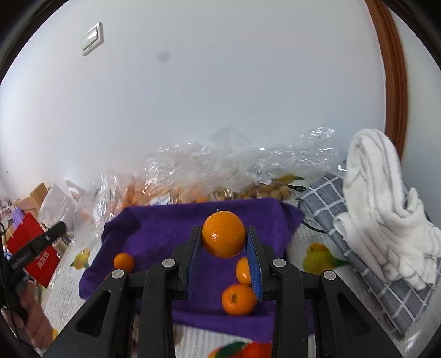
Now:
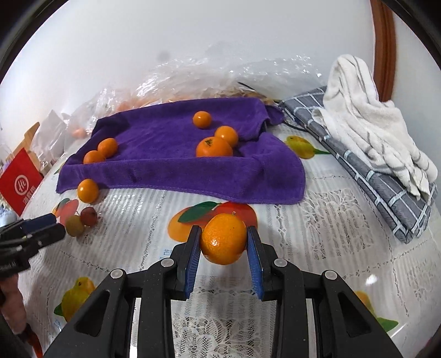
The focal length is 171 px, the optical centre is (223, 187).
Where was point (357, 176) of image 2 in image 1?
[370, 290]
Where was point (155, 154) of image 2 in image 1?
hidden
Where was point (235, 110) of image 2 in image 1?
[252, 214]
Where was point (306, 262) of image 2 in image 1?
out of view
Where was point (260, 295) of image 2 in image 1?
on the gripper
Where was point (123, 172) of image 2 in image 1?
hidden
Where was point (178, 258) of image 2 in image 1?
on the gripper
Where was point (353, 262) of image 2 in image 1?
out of view
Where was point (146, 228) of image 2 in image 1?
out of view
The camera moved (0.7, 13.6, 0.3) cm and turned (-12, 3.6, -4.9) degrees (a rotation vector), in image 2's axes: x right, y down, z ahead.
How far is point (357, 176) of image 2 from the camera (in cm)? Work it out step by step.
Match in image 1: (370, 290)
Lens distortion: too large to triangulate
Depth ≈ 16.3 cm
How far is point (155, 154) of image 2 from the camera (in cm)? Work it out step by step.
Match in image 1: hidden, so can't triangulate
Depth ≈ 23.7 cm
